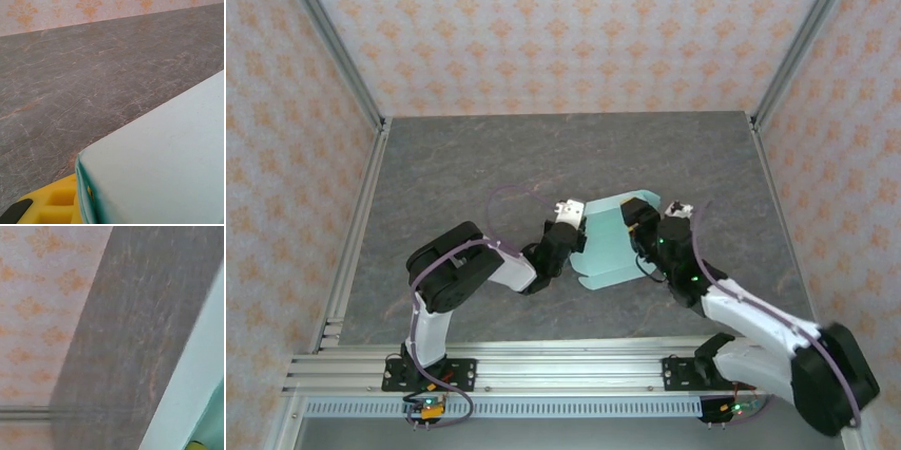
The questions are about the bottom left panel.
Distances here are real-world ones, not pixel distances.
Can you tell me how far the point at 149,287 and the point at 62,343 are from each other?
1.162ft

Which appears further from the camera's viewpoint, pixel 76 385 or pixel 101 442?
pixel 76 385

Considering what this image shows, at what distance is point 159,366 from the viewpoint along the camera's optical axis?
40.5cm

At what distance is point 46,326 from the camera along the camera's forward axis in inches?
28.01

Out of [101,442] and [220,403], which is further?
[101,442]

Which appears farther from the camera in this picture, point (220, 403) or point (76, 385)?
point (76, 385)

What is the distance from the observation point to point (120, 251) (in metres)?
0.534

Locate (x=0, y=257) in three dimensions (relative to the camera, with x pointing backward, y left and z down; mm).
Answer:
(-574, 178, -128)

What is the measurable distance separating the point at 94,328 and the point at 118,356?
11.4 centimetres

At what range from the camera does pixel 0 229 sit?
0.538 metres

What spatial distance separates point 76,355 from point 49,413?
0.805ft

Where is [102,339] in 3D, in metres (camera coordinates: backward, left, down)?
(-0.572, 0.015, 0.004)

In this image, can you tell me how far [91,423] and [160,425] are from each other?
41.1 cm

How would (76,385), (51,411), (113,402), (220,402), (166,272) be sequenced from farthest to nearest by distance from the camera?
(51,411) > (76,385) > (113,402) > (166,272) > (220,402)

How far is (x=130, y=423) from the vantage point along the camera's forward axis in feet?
1.516

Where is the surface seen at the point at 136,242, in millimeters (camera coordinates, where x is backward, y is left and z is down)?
(-483, -32, -125)

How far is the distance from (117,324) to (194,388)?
35.4cm

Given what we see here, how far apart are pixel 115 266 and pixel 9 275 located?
0.615ft

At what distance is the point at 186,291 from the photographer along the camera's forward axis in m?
0.369

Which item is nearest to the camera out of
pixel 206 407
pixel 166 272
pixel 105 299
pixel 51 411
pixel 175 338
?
pixel 206 407

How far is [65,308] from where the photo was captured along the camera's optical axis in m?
0.685

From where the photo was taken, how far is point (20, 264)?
1.943ft

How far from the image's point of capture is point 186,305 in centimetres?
36.7
